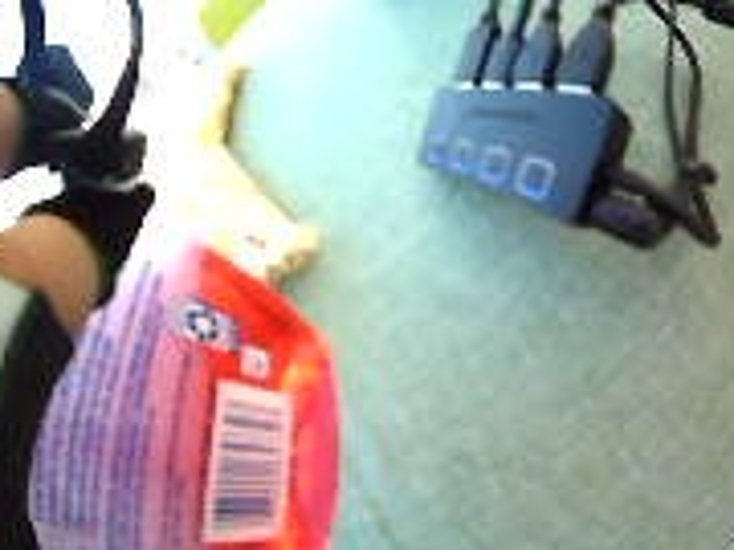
**Question:** Can you see whether the point at (x=450, y=217) or the point at (x=548, y=120) is farther from the camera?
**Answer:** the point at (x=450, y=217)

**Question:** So how far away from us is the point at (x=515, y=165) in this picture?
**Answer:** 95 millimetres

**Question:** is the point at (x=532, y=156) nearer to camera compared to the point at (x=246, y=217)
**Answer:** yes

**Question:** I want to know how far the point at (x=369, y=474) is from the camera.
**Answer:** 134 millimetres

**Question:** Please tell me the depth of the point at (x=393, y=364) as seen from the camera.
**Answer:** 143 millimetres

